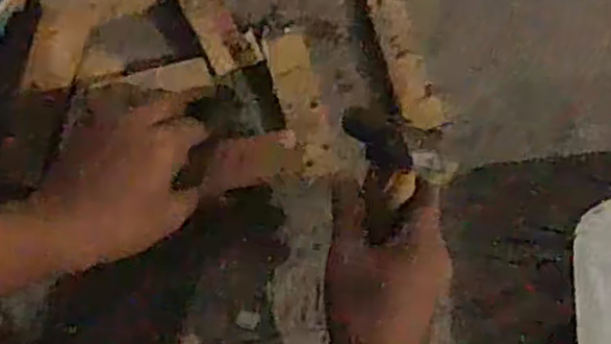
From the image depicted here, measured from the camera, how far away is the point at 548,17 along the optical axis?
601 mm

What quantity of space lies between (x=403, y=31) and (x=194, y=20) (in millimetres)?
161

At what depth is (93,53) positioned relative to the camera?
0.539 m

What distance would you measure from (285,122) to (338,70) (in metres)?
0.059

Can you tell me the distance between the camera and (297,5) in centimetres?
57.3

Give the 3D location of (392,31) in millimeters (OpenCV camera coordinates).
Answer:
(68, -109, 581)

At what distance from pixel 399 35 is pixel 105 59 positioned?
0.222 meters

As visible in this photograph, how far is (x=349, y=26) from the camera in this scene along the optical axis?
1.892 ft

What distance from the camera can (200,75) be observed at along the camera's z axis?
55.6cm

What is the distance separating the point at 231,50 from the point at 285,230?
0.142 metres

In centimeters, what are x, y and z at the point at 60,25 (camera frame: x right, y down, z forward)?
(-17.2, -10.3, 53.2)

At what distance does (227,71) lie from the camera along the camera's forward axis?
559 millimetres

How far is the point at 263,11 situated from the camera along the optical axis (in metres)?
0.566

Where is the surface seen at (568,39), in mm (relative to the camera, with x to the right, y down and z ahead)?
(211, -107, 595)

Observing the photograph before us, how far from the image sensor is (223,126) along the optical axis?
0.555m

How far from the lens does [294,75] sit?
570mm

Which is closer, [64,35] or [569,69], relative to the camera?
[64,35]

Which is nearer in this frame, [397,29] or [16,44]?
[16,44]

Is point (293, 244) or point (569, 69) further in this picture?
point (569, 69)

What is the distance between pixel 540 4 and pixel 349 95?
17.6 cm

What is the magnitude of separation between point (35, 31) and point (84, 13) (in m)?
0.036
